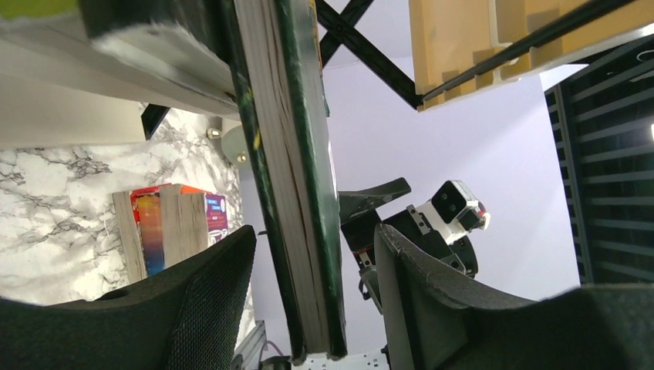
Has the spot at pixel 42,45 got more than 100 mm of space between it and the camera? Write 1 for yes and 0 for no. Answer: 0
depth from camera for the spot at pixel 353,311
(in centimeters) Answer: about 99 cm
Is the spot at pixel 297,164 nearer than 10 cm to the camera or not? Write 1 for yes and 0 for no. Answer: 1
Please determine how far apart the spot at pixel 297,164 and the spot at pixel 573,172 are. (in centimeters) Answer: about 305 cm
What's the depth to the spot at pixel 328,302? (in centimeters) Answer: about 9 cm
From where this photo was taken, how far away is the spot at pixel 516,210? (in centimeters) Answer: about 96 cm
